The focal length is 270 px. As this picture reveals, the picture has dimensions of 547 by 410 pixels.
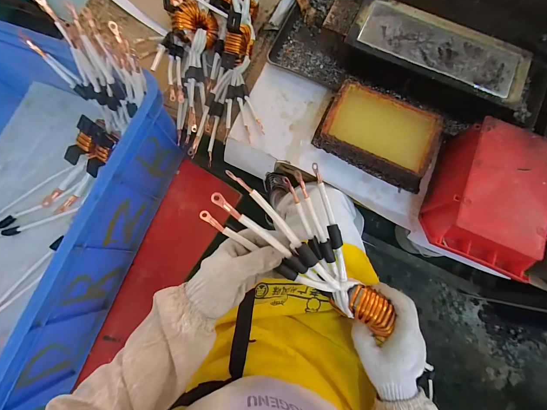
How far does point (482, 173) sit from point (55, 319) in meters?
0.700

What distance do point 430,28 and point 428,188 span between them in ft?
1.027

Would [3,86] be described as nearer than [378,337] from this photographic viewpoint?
No

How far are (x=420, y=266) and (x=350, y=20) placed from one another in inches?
39.14

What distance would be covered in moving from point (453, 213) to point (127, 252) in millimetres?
606

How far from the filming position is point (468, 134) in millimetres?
442

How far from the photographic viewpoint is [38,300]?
1.266 feet

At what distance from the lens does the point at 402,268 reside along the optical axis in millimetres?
1247

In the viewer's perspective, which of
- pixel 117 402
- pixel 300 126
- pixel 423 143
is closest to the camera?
pixel 117 402

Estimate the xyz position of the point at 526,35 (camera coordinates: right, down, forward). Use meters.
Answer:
(0.576, -0.385, 0.565)

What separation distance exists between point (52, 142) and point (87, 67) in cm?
30.2

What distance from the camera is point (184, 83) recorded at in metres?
0.561

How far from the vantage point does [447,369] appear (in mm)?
1179

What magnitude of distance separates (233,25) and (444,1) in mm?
507

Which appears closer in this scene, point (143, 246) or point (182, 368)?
point (182, 368)

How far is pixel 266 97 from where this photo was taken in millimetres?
571

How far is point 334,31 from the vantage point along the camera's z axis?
1.733 ft

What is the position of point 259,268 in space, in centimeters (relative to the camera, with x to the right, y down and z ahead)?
(-1.5, 7.4, 32.0)

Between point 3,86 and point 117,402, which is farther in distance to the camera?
point 3,86

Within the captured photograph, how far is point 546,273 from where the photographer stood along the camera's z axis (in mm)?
445

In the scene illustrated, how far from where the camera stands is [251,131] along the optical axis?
54.9 centimetres

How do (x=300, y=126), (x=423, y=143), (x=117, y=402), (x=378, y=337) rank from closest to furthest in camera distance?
1. (x=117, y=402)
2. (x=378, y=337)
3. (x=423, y=143)
4. (x=300, y=126)

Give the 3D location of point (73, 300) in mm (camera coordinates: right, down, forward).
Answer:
(-326, 154, 467)
